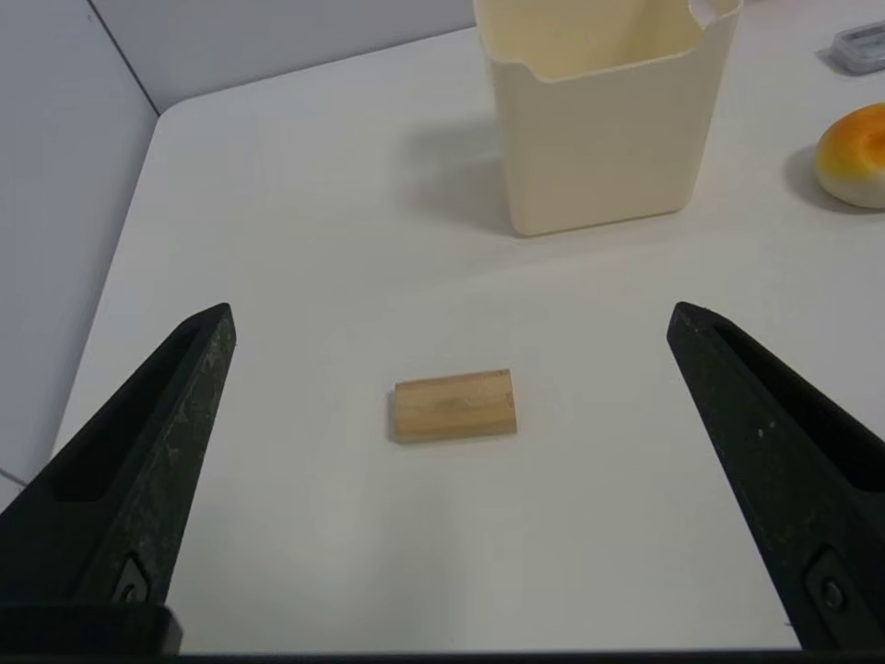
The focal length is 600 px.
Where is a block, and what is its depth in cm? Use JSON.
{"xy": [455, 407], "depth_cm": 30.6}
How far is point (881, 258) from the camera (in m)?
0.316
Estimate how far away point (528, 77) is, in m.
0.282
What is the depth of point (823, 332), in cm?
29.9
